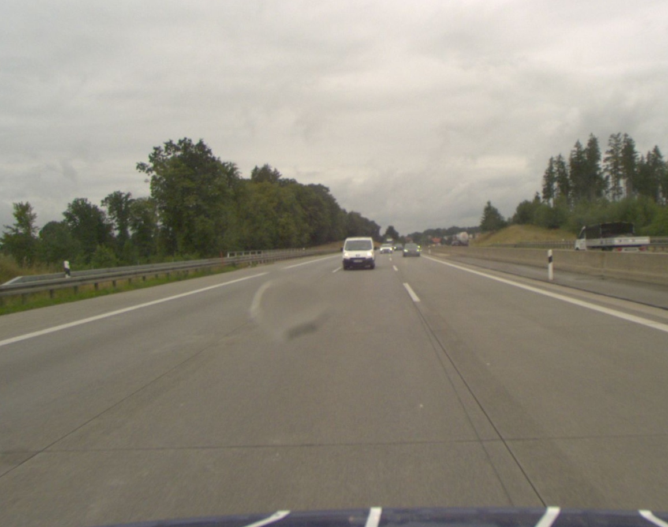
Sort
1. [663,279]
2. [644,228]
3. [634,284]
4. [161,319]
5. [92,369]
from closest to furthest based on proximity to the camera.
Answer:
[92,369], [161,319], [663,279], [634,284], [644,228]

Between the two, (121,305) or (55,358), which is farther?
(121,305)

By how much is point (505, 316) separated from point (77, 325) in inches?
373

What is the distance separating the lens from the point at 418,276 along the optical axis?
76.2ft

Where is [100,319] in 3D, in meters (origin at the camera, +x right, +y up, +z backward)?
(-5.39, -1.30, -12.99)

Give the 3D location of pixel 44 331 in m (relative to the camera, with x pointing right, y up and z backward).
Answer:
(-5.92, -1.41, -11.56)

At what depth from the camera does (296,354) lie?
811 cm

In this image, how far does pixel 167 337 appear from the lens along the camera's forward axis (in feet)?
33.5

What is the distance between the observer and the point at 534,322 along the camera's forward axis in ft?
32.6

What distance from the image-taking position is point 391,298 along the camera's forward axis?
598 inches

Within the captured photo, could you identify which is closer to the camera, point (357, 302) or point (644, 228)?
point (357, 302)

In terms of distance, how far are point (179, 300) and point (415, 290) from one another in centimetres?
754

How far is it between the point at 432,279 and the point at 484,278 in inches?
84.5

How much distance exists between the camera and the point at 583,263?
20.2 m

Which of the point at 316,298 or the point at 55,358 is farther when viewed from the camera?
the point at 316,298

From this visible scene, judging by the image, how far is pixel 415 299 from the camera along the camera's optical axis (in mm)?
14991

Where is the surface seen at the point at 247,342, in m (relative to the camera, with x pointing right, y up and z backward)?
(-1.42, -1.36, -9.28)

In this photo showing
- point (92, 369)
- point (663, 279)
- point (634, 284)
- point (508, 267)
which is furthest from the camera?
point (508, 267)

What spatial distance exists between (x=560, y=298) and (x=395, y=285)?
6826mm

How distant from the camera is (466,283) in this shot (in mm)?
18823

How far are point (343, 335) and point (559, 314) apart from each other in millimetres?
4754

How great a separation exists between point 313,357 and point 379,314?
14.0 feet

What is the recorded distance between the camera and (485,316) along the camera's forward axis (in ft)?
36.0
